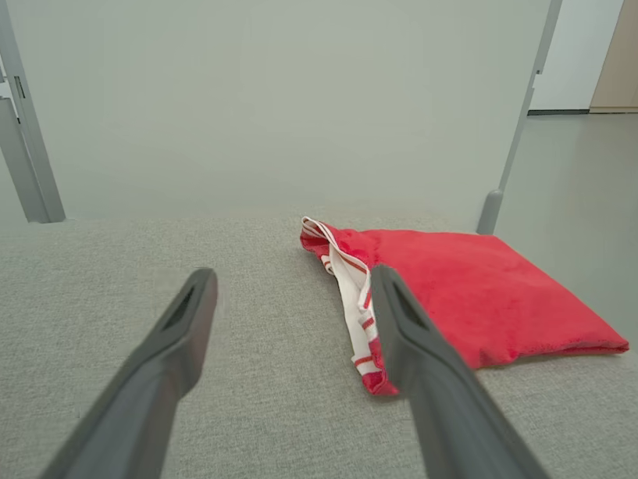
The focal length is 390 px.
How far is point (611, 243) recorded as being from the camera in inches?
70.62

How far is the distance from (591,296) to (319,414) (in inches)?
60.24

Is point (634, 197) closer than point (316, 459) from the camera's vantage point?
No

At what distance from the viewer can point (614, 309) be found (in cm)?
138.1

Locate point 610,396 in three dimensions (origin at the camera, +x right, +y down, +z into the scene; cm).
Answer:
(19.2, 10.4, 26.6)

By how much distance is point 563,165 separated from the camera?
2642 millimetres

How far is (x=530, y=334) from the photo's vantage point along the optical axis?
0.288 metres

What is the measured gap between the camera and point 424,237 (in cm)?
39.1

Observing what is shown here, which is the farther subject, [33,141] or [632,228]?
[632,228]

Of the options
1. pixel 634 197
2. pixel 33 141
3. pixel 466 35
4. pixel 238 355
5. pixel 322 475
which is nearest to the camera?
pixel 322 475

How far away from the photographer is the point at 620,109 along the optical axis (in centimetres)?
356.8

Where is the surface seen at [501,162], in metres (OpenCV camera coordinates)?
(0.423, -0.178, 0.946)

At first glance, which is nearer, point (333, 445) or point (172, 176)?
point (333, 445)

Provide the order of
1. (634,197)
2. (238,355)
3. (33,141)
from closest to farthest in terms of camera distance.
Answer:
(238,355), (33,141), (634,197)

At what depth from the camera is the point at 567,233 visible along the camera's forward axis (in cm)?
184.6

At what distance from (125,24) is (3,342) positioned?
56.5 cm

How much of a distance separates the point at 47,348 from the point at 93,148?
0.542m

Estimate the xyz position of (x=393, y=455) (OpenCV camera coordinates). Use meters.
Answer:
(0.041, 0.119, 0.214)

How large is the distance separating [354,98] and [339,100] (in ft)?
0.104

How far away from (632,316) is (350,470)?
1.549m

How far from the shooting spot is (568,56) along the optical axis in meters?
3.228

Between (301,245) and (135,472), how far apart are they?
0.341 m

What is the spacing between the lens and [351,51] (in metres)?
0.729
